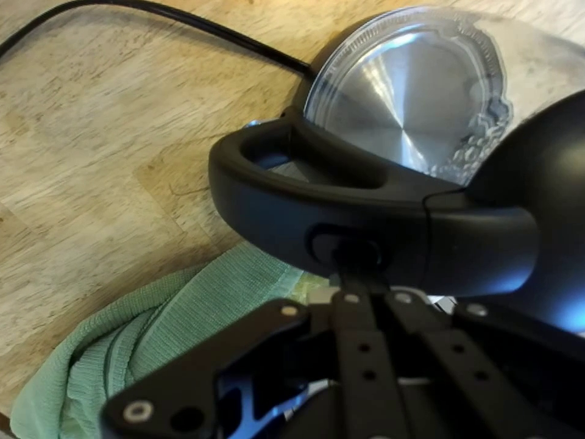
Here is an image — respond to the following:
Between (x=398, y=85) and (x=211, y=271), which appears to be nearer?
(x=398, y=85)

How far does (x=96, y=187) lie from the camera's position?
1.096 feet

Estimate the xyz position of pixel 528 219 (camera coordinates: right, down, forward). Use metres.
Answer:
(0.088, 0.000, 0.170)

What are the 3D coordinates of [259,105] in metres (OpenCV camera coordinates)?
(-0.025, -0.085, 0.335)

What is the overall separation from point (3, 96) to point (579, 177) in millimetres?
330

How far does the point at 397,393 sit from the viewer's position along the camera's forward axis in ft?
0.276

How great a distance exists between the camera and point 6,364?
0.380m

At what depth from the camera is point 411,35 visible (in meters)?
0.283

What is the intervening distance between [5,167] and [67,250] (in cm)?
7.7

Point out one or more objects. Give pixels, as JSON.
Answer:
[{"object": "black cord", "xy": [92, 3]}]

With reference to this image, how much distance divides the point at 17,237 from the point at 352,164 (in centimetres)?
27.1

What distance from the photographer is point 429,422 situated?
3.37 inches

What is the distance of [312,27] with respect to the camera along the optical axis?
0.320m

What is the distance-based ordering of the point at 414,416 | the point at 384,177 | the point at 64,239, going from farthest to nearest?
the point at 64,239 > the point at 384,177 > the point at 414,416

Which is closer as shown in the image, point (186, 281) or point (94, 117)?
point (94, 117)

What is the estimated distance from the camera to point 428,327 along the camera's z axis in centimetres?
11.1

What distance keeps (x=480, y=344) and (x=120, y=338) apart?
0.300m

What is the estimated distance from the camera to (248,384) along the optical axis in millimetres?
106
